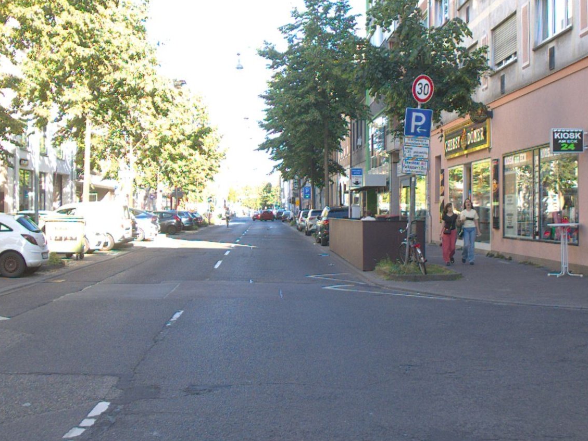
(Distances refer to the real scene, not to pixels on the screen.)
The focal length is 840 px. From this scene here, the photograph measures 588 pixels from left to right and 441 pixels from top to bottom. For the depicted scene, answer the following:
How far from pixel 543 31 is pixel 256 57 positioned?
88.9 ft

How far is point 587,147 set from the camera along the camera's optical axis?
59.3 feet

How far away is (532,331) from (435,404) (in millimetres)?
4831

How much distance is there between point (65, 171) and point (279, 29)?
16134mm

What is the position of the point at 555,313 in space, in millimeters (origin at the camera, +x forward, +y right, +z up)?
(13461, 4171, -1402)

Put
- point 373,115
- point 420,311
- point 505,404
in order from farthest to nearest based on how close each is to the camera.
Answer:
point 373,115, point 420,311, point 505,404

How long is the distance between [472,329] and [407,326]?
3.01ft

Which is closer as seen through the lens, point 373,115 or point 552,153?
point 552,153

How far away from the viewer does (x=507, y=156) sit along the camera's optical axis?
23.9m

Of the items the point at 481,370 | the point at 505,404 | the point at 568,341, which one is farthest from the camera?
the point at 568,341

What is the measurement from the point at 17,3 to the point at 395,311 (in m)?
12.5

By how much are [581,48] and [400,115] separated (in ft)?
15.0

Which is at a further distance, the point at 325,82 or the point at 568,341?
the point at 325,82

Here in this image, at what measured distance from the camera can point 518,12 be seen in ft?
75.1

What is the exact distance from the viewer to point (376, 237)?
21.9m

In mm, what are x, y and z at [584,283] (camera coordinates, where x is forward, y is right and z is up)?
(17310, 5954, -1223)

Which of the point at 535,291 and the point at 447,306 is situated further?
the point at 535,291

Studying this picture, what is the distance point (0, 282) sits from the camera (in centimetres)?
1937

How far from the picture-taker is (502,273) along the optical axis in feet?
65.3

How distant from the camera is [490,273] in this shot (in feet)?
66.1

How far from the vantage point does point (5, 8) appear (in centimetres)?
2026

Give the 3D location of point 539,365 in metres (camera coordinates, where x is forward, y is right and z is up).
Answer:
(8.83, 2.56, -1.44)

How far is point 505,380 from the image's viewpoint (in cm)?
793
